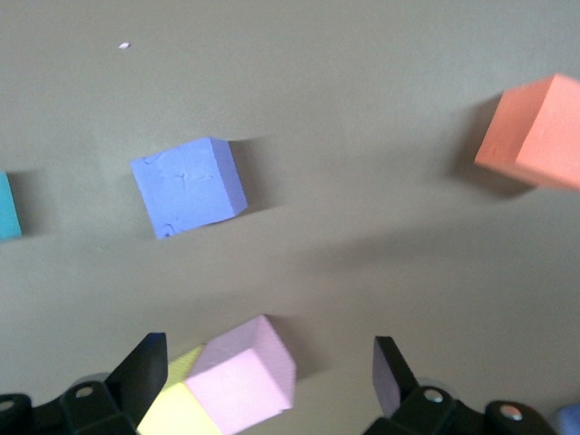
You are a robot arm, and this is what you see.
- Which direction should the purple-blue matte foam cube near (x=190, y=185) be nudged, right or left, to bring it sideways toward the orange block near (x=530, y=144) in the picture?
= right
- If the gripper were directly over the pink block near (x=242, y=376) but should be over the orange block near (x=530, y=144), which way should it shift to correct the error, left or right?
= right
